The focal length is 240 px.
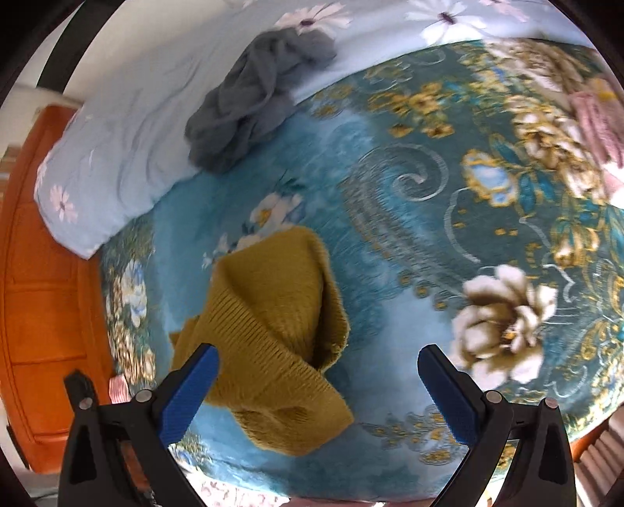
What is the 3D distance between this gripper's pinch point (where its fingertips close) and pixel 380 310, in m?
0.190

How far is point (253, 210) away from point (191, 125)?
0.176m

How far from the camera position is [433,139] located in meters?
0.272

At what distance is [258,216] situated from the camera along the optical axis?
0.376 metres

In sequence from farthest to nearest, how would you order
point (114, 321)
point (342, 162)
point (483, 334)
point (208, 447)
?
point (114, 321), point (208, 447), point (342, 162), point (483, 334)

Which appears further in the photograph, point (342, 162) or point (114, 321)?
point (114, 321)

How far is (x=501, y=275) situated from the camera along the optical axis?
0.777 ft

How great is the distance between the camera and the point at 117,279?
593 mm

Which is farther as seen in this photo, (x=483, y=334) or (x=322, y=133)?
(x=322, y=133)

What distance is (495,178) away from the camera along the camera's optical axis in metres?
0.239

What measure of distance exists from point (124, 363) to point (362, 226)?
2.826 ft

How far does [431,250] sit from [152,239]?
605 mm

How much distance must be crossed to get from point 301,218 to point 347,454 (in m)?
0.387

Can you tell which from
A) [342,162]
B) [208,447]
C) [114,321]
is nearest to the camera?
[342,162]

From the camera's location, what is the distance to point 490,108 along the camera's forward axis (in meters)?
0.232

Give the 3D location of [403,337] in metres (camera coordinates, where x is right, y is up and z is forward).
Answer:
(0.113, -0.086, 0.287)

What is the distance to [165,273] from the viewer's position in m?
0.477

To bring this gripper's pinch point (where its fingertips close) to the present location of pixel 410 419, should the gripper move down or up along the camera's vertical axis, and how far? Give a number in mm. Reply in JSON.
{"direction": "down", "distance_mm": 173}

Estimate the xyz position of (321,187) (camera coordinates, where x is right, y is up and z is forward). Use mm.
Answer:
(8, 121, 336)

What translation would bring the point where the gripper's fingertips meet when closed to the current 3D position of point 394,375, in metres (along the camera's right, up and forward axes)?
(0.104, -0.103, 0.159)

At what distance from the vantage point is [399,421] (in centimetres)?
27.9

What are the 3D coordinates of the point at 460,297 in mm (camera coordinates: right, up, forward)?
(181, -33, 260)

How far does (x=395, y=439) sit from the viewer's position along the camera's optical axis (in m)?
0.279

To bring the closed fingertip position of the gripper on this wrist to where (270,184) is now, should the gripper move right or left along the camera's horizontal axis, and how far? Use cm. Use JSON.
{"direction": "left", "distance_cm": 7.4}

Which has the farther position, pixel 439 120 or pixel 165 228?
pixel 165 228

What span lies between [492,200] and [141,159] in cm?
65.7

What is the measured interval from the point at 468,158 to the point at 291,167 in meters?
0.269
